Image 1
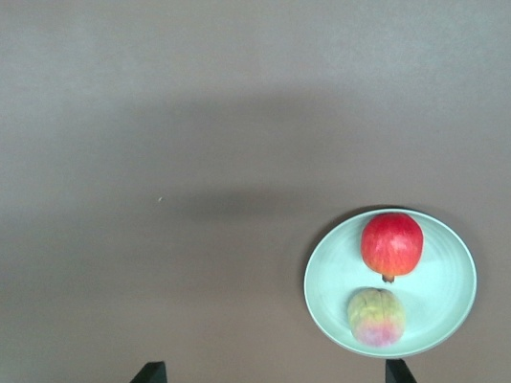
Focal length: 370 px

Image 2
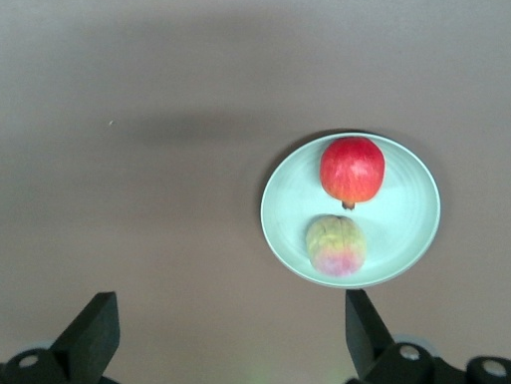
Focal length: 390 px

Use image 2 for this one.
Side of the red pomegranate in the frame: right.
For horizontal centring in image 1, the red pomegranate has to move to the left.
